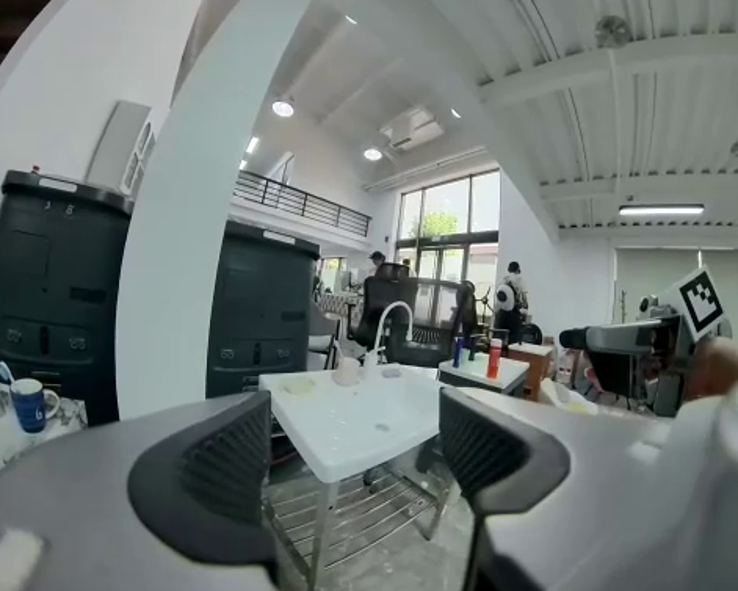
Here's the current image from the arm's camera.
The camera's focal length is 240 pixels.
Find the distance between the table at (x=370, y=413) and the spot at pixel (x=445, y=364).
0.86 meters
In the actual world, the spot at pixel (x=480, y=137) is how far from the spot at pixel (x=423, y=190)?
5.42 meters
what is the distance from camera to the spot at pixel (x=445, y=187) minus the distance to the table at (x=370, y=413)
5.61 meters
I want the depth gap: how far behind the spot at pixel (x=480, y=137) is the spot at pixel (x=495, y=217)?
3.50 meters
Range to the spot at pixel (x=423, y=190)?
6.83 meters
